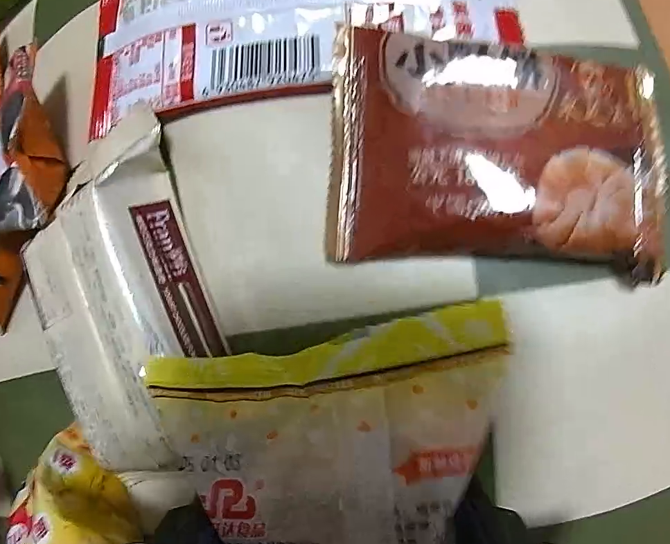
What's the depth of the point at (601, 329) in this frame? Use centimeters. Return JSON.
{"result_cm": 10.9}
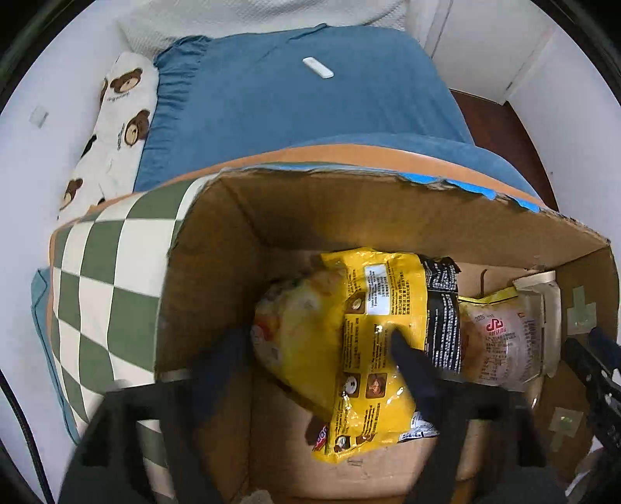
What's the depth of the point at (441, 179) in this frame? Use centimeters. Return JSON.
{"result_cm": 8.5}
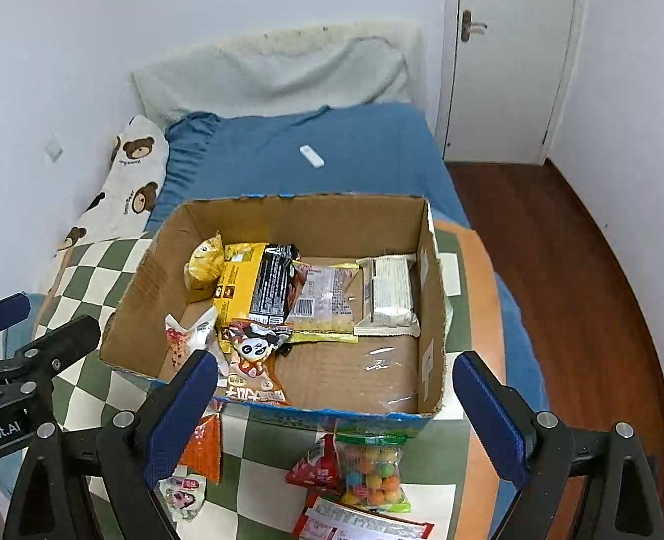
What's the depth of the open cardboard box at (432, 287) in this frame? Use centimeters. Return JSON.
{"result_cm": 30.2}
